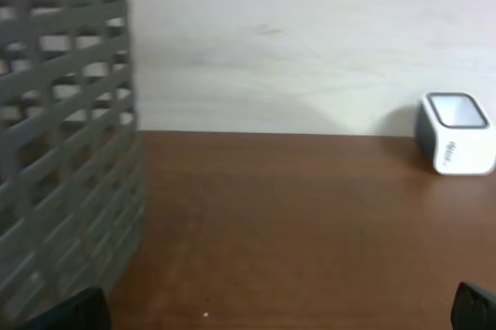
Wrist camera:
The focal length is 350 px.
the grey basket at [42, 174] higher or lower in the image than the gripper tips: Higher.
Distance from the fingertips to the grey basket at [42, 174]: 162mm.
